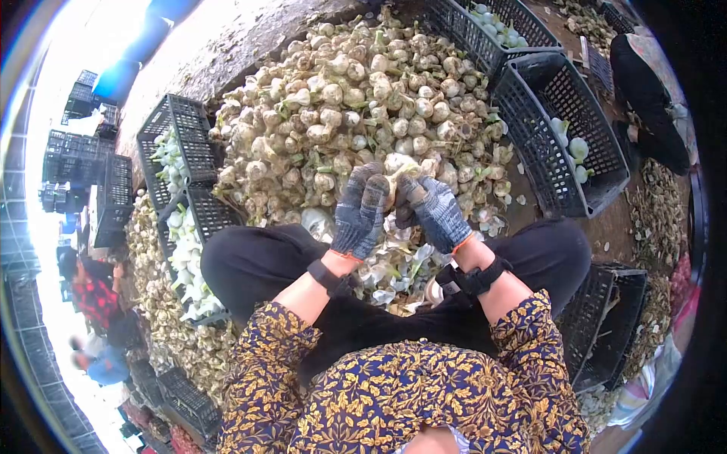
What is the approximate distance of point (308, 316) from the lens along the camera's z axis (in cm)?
29.2

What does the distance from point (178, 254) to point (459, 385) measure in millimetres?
872

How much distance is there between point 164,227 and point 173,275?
194 millimetres

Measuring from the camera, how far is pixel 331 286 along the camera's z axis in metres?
0.304

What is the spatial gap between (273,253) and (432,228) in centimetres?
24.2

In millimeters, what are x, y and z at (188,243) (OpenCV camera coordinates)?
(-532, 57, 627)

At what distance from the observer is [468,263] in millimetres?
266

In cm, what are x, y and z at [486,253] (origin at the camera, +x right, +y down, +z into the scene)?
(17.4, 3.4, 26.2)

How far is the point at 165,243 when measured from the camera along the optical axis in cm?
70.2

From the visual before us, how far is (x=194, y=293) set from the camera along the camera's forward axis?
26.41 inches

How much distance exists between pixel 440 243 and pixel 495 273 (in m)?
0.087

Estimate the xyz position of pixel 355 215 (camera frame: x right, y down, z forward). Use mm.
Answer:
(6, -14, 298)

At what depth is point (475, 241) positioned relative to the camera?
0.872 feet

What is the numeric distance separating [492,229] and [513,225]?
82 mm

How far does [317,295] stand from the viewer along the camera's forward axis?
0.968 feet

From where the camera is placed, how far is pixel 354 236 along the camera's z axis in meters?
0.300

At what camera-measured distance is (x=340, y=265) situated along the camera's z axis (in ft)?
0.994
